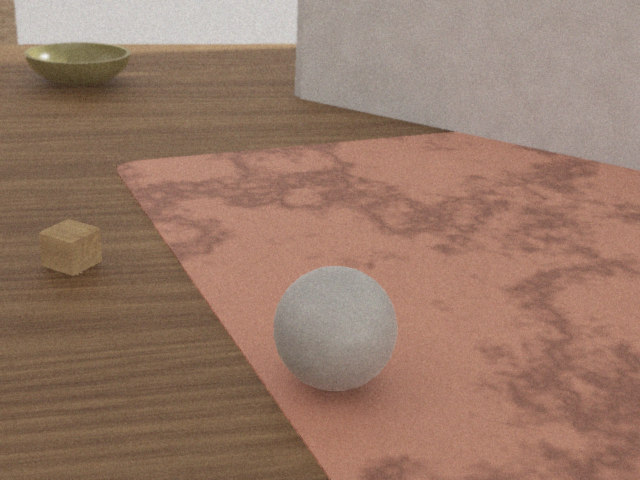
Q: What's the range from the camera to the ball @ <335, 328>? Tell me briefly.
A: It's 28.6 cm away.
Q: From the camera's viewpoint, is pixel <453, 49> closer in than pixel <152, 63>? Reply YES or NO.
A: YES.
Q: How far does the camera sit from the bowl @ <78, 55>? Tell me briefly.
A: The depth is 72.9 cm.
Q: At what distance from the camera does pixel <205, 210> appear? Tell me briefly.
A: 46.0 cm or so.
